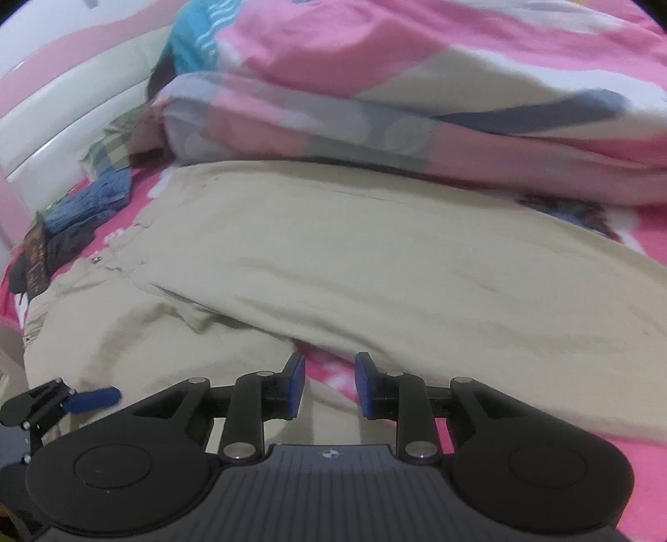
The z-distance from the camera to point (293, 111) is 33 cm.
Point (146, 500) lies at roughly 4 cm from the camera.
The distance between the lens and point (488, 476) is 5 cm.
The picture puts point (145, 197) at a depth of 51 cm.
